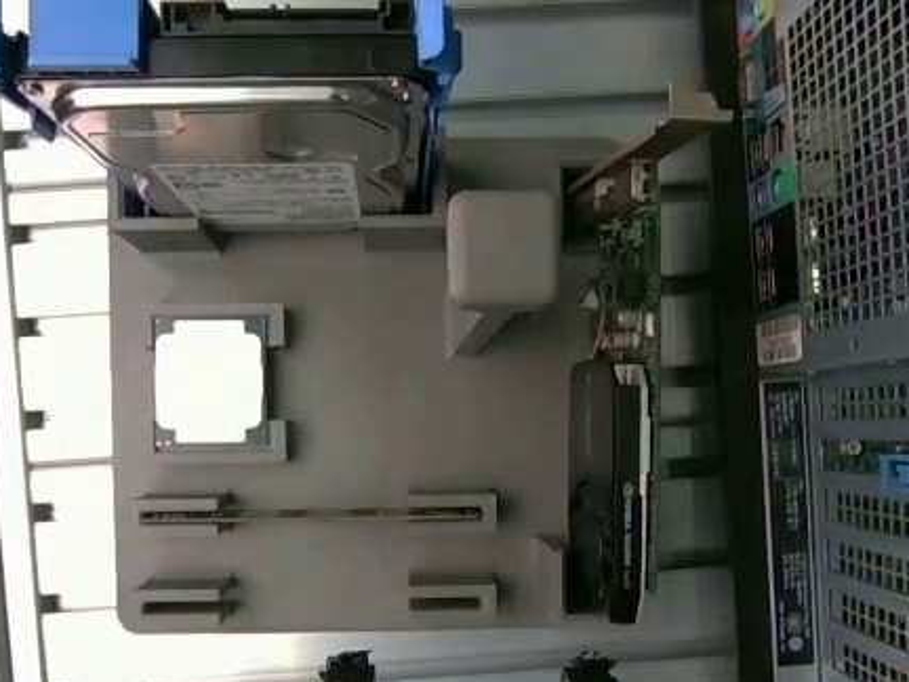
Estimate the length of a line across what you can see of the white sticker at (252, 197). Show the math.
True span ≈ 6.4 cm
Edges: (178, 199), (359, 195)
Span in the image = √((359 − 178)² + (199 − 195)²) = 181 px
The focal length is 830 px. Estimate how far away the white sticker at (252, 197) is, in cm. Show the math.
Distance = focal length × true span / span in the image = 830 × 6.4 / 181 = 29.3 cm
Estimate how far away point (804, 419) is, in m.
0.343
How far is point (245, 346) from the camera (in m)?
0.336
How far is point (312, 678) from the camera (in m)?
0.362
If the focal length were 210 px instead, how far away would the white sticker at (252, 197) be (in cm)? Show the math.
Distance = focal length × true span / span in the image = 210 × 6.4 / 181 = 7.4 cm
